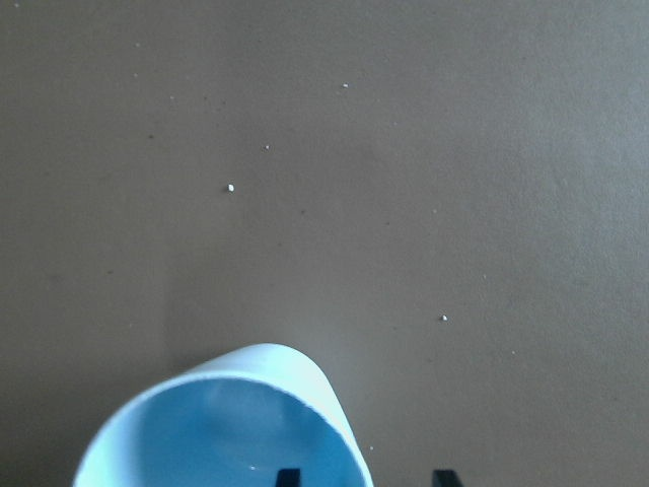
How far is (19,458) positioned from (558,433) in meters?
0.23

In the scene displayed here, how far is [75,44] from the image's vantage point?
0.661 ft

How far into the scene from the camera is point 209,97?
0.658 ft

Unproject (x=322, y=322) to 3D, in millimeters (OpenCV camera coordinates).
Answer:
(-1, 34, 200)

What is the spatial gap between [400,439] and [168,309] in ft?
0.37

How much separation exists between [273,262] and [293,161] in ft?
0.14

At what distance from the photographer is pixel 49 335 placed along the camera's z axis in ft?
0.66

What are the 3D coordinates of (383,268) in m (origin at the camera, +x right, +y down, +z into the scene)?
(0.025, 0.011, 0.199)

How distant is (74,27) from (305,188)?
0.399 feet

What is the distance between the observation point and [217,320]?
0.657 ft

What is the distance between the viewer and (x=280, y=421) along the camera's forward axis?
199mm

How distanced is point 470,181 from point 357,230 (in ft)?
0.17

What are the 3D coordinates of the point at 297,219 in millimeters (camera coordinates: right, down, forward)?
(-12, -10, 200)

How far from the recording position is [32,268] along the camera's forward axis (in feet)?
0.66

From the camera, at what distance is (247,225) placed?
200 millimetres

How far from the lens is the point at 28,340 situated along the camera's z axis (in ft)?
0.66

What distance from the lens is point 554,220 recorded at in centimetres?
19.8

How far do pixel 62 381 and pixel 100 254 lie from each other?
0.06 m
